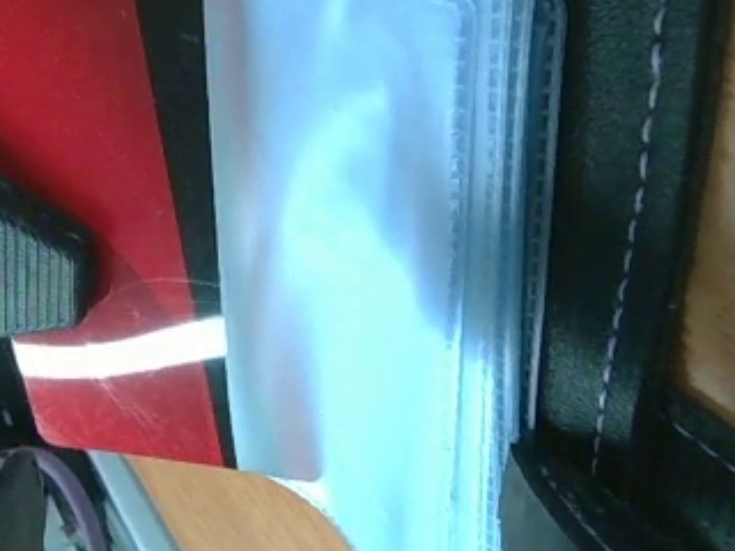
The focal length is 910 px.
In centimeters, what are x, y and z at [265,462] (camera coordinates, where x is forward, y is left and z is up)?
(14.6, 1.6, -2.9)

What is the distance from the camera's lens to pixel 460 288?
91 millimetres

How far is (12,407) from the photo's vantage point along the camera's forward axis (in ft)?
1.341

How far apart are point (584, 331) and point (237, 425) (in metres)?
0.074

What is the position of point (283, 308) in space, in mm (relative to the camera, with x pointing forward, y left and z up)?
(124, 12, -4)

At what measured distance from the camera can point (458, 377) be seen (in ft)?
0.317

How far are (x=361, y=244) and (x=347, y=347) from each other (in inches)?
0.65

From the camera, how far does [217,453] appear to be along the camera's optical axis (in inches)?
5.93

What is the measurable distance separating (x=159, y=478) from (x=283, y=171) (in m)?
0.193

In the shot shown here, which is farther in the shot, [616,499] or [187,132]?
[187,132]

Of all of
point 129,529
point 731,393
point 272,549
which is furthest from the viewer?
point 129,529

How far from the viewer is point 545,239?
8.6cm

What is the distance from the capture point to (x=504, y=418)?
0.313ft

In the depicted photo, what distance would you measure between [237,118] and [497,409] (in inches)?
1.97

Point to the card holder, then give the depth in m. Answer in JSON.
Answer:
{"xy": [641, 72], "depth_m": 0.072}

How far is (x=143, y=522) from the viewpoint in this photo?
336 mm

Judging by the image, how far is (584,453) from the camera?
3.64 inches

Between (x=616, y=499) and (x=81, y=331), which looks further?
(x=81, y=331)
